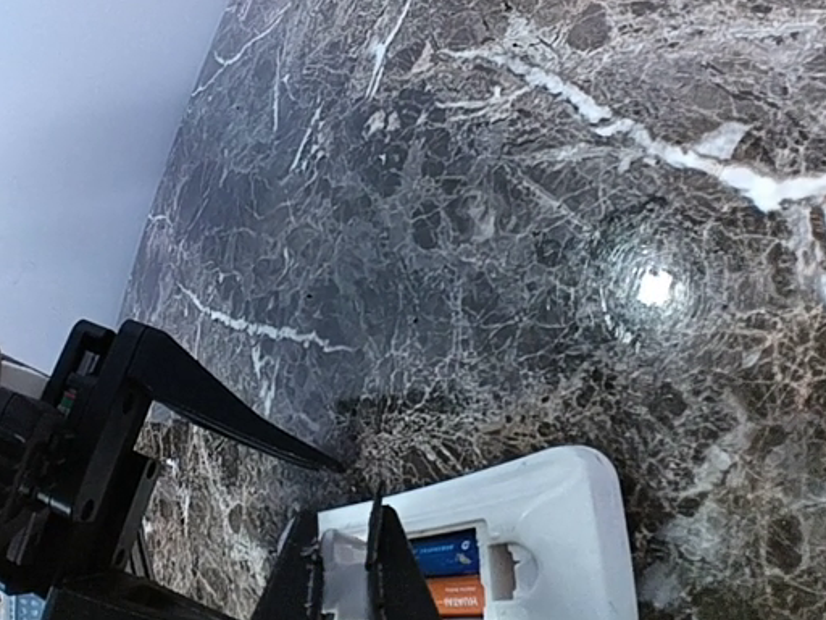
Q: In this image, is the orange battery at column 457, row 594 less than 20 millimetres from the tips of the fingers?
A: no
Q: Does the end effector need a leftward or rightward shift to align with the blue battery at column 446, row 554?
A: right
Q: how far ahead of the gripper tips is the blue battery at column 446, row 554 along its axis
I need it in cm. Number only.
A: 0.7
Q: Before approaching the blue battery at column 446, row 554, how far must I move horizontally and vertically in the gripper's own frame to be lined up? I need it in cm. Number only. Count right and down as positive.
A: 2.2, 2.1
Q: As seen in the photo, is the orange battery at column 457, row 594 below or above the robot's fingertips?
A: below
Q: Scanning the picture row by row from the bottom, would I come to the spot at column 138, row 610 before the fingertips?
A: yes
